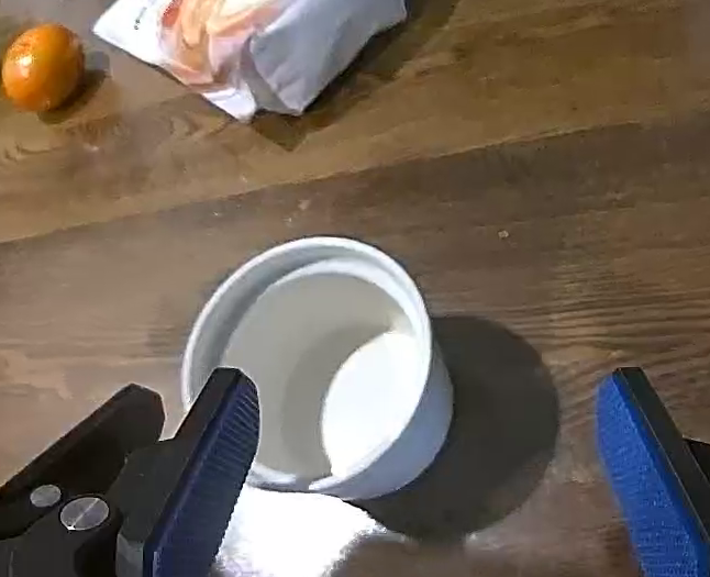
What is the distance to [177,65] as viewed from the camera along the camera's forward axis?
1.149ft

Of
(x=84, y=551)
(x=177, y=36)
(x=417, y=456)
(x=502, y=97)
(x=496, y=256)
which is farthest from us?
(x=177, y=36)

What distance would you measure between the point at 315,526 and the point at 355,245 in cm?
10.9

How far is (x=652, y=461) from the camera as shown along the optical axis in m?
0.091

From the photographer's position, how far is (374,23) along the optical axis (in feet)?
1.058

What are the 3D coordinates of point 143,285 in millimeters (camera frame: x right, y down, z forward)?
(-106, 0, 329)

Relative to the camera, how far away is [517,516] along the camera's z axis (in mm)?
223

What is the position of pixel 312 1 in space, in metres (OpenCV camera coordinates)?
(-0.022, -0.130, 0.292)

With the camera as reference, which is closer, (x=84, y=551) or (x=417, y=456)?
(x=84, y=551)

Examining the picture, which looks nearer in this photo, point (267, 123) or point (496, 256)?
point (496, 256)

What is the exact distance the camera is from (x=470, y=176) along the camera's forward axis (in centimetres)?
28.8

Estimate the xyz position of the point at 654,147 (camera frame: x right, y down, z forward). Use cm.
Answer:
(12.5, -5.8, 26.2)

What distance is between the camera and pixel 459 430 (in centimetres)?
24.4

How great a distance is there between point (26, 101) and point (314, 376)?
29.5 cm

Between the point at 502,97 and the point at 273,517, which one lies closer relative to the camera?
the point at 273,517

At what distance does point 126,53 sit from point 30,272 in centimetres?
16.5

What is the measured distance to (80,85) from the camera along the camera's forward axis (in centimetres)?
43.1

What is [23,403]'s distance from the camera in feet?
1.066

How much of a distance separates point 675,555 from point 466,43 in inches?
11.49

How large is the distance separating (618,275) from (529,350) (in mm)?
45

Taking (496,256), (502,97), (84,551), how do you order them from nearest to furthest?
1. (84,551)
2. (496,256)
3. (502,97)

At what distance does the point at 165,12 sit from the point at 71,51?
87 millimetres

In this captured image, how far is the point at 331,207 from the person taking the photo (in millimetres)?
308
